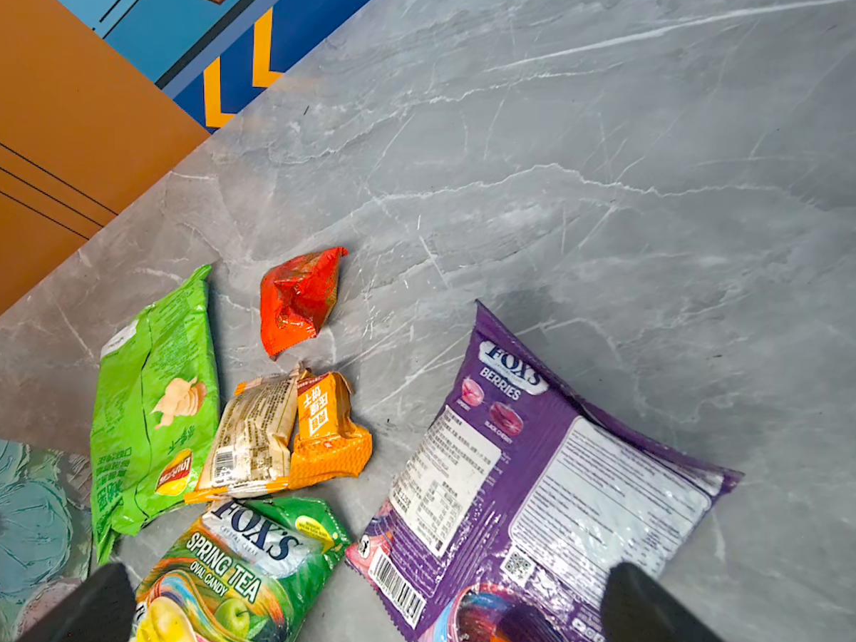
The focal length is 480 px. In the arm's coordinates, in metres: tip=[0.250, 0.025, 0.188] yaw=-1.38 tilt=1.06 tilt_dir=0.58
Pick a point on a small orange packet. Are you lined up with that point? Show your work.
Small orange packet: at (298, 283)
Spot straight below the gripper: (554, 580)
Offset right in the image ≈ -0.154 m
Offset up in the image ≈ 0.185 m
Image right, in the arm's axes = (cos(yaw), sin(yaw)) = (cos(-1.38), sin(-1.38)) = (0.190, -0.982)
Image up, in the arm's axes = (-sin(yaw), cos(yaw)) = (0.982, 0.190)
Move = offset right × image right + offset up × image up = -0.154 × (0.190, -0.982) + 0.185 × (0.982, 0.190) = (0.152, 0.186) m
Goal = tip + move = (0.250, 0.025) + (0.152, 0.186) = (0.402, 0.211) m
Length of the move = √(0.152² + 0.186²) = 0.240 m
Lined up (within 0.02 m)? 0.240 ≥ 0.02, so no
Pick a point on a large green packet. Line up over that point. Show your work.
Large green packet: at (231, 589)
Spot straight below the gripper: (554, 580)
Offset right in the image ≈ -0.184 m
Offset up in the image ≈ -0.005 m
Image right, in the arm's axes = (cos(yaw), sin(yaw)) = (cos(-1.38), sin(-1.38)) = (0.190, -0.982)
Image up, in the arm's axes = (-sin(yaw), cos(yaw)) = (0.982, 0.190)
Move = offset right × image right + offset up × image up = -0.184 × (0.190, -0.982) + (-0.005) × (0.982, 0.190) = (-0.040, 0.180) m
Goal = tip + move = (0.250, 0.025) + (-0.040, 0.180) = (0.210, 0.205) m
Length of the move = √((-0.040)² + 0.180²) = 0.184 m
Already lined up (within 0.02 m)? 0.184 ≥ 0.02, so no
